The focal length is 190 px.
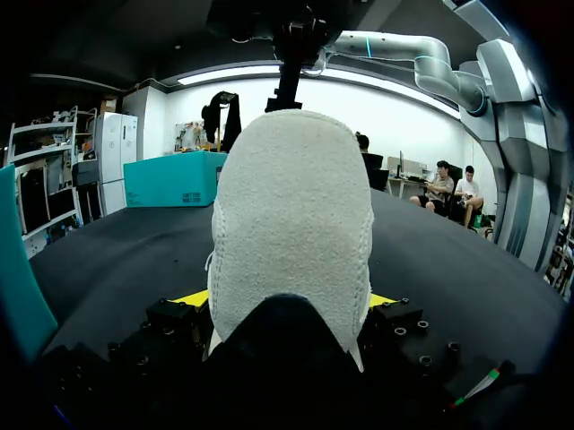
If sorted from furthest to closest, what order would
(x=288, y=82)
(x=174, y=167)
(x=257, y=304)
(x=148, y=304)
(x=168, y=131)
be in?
(x=168, y=131)
(x=174, y=167)
(x=288, y=82)
(x=148, y=304)
(x=257, y=304)

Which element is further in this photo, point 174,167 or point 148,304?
point 174,167

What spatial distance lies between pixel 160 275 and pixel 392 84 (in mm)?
3819

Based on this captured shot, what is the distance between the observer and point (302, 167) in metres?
0.067

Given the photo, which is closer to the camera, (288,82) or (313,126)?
(313,126)

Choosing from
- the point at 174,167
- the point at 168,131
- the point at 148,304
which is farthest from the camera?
the point at 168,131

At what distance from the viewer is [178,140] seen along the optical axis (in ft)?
9.779

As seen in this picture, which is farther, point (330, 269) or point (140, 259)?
point (140, 259)

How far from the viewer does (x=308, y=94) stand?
9.102 feet

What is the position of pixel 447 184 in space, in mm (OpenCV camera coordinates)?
(2395, -525, 2010)

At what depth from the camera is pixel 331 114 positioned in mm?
2857

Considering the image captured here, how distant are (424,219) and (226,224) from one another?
0.482 metres

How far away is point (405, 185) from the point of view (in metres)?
2.799

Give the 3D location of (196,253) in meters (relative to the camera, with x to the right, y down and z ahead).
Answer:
(-0.110, 0.043, 0.215)

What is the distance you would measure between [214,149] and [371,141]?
2.647 metres

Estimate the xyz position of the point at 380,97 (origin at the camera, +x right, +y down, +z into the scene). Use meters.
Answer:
(1.826, -2.348, 2.736)

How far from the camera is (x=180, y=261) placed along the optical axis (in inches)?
7.63

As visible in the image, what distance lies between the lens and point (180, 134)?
2957 millimetres

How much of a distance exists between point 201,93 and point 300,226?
156.75 inches

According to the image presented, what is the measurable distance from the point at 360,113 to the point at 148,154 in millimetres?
3885

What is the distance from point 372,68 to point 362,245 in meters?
3.755

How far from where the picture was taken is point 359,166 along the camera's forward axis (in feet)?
0.229

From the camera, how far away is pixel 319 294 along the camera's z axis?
0.207 feet
